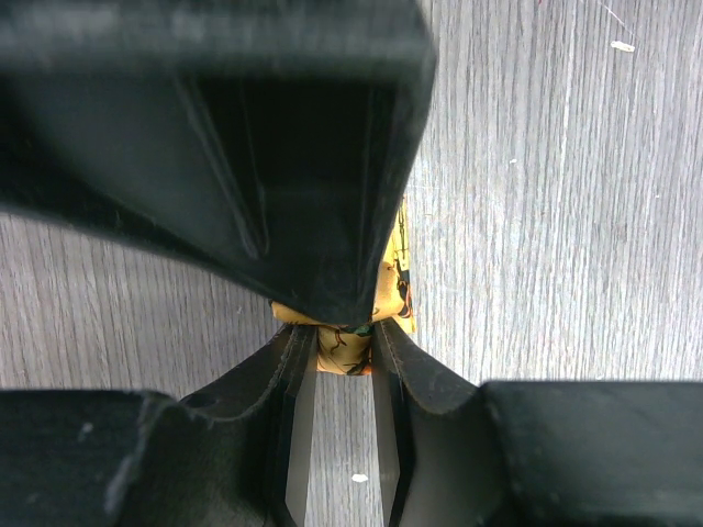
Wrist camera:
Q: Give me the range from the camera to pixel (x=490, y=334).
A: 6.4 in
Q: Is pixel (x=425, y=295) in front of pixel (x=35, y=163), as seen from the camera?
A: no
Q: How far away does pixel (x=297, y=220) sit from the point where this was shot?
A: 3.0 in
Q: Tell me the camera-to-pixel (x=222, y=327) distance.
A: 6.1 in
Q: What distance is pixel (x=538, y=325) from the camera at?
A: 6.5 in
